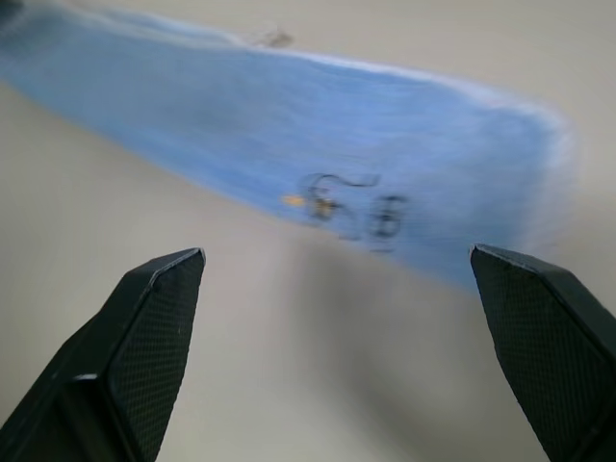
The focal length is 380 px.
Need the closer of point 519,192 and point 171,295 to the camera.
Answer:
Point 171,295.
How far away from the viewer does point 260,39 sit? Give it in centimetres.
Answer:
~26.9 centimetres.
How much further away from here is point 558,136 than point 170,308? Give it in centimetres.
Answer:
~8.6 centimetres.
